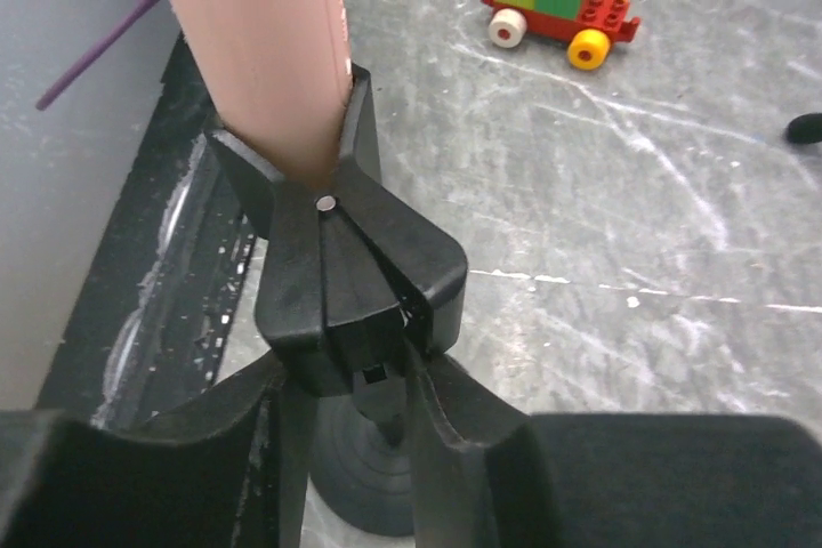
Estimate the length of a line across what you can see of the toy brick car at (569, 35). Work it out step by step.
Real size ≈ 10.6 cm
Opposite edges: (490, 35), (634, 35)
Size in pixels = 634 − 490 = 144 px
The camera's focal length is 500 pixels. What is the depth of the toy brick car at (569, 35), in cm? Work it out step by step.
Depth = focal length × real size / size in pixels = 500 × 10.6 / 144 = 36.8 cm
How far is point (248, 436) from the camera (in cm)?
6.4
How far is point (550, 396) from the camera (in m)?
0.292
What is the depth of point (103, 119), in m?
0.417
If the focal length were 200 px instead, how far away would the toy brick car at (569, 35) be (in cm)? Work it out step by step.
Depth = focal length × real size / size in pixels = 200 × 10.6 / 144 = 14.7 cm
